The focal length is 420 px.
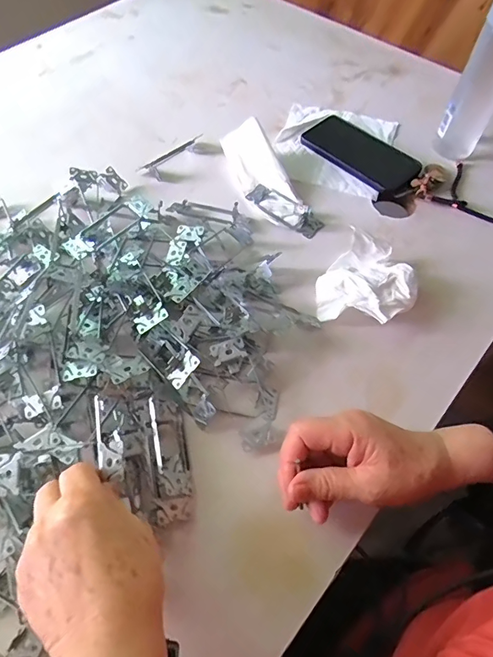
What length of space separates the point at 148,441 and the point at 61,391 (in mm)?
93

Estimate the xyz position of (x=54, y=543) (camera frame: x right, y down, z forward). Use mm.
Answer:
(-112, 125, 247)

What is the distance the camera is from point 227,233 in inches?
20.16

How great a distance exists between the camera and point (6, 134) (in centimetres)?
62.4

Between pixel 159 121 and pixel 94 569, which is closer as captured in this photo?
pixel 94 569

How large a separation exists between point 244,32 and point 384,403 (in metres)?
0.702

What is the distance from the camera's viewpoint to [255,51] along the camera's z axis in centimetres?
72.1

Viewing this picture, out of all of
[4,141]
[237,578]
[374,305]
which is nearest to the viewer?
[237,578]

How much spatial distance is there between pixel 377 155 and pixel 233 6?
0.478m

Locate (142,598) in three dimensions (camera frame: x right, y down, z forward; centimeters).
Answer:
(-5.9, 15.3, 23.9)

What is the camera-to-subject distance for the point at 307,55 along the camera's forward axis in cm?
71.5

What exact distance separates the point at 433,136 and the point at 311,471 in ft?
1.629

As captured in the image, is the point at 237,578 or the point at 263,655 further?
the point at 237,578

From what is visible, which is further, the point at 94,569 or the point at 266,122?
the point at 266,122

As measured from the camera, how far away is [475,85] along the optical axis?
573mm

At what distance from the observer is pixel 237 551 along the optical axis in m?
0.348

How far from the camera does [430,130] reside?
584 mm

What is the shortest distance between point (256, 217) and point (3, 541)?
420 mm

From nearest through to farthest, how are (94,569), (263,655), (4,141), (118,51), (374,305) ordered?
(94,569), (263,655), (374,305), (4,141), (118,51)

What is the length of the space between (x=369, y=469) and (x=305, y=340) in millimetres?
156

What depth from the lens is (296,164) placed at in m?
0.588

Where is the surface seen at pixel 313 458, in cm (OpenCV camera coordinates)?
(5.6, 10.8, 35.2)

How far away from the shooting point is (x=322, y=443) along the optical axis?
328 mm
